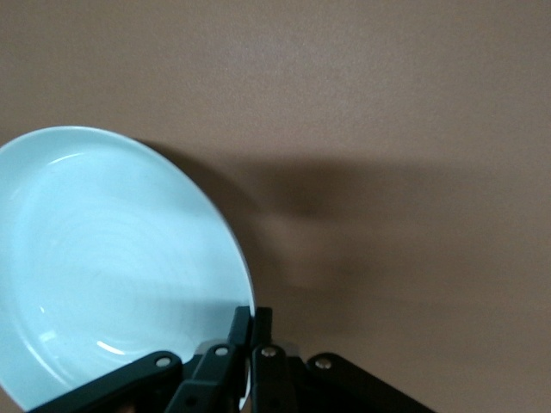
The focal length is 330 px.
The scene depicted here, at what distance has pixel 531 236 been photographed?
0.176m

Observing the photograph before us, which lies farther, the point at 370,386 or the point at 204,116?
the point at 204,116

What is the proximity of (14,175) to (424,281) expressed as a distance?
0.231 metres

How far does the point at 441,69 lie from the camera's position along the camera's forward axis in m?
0.161

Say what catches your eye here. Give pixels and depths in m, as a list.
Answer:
- plate [103, 259]: 0.191 m

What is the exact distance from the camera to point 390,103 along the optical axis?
6.55 inches

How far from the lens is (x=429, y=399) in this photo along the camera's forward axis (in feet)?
0.664

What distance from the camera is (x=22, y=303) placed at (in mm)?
201

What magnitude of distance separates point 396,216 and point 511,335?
0.099 metres

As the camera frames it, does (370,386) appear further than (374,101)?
No

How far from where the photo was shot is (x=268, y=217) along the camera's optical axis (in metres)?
0.184

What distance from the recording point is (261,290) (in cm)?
19.4

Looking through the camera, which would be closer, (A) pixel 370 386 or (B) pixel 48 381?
(A) pixel 370 386

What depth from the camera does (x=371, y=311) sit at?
19.2cm

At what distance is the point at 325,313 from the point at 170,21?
178mm

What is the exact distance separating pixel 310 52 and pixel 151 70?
0.082 metres

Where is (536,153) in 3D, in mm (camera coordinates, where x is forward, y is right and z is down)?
(166, 131, -27)

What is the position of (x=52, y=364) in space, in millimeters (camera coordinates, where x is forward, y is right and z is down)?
(201, -138, 96)
